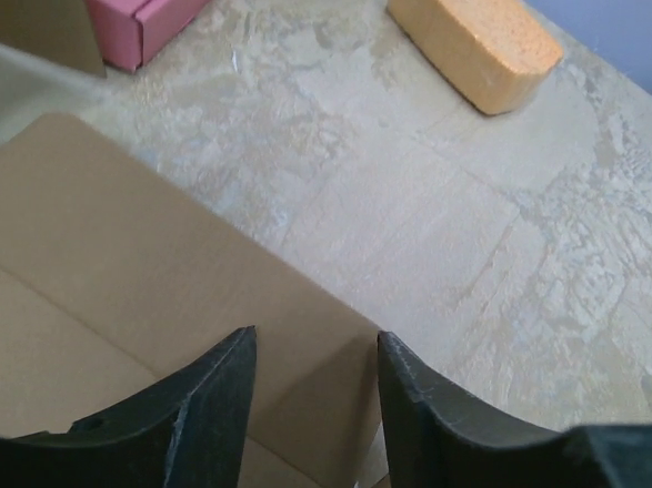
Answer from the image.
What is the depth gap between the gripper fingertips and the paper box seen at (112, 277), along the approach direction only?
1.8 centimeters
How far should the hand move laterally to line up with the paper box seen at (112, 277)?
7.1 centimeters left
